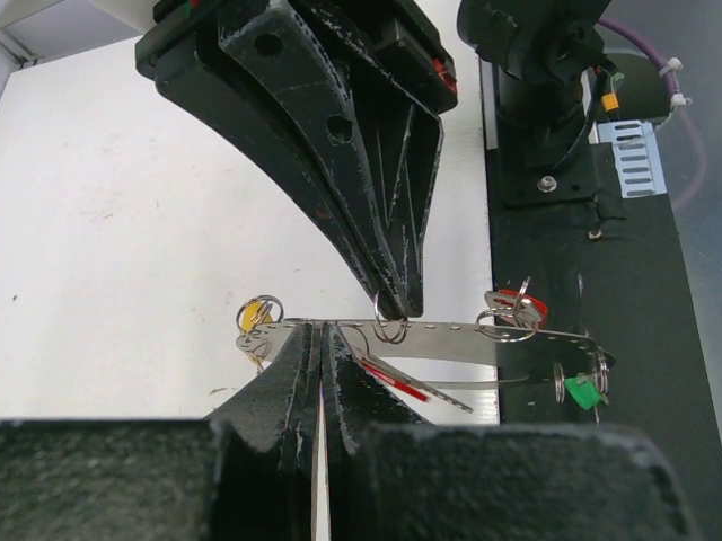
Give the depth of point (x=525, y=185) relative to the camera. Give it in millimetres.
Around 405 millimetres.
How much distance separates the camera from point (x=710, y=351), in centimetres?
Around 33.1 centimetres.
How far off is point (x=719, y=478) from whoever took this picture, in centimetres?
Around 30.4 centimetres.
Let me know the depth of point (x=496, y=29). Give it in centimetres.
Around 33.4 centimetres.
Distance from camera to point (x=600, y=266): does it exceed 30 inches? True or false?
False.
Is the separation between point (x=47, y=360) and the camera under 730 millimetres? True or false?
True.
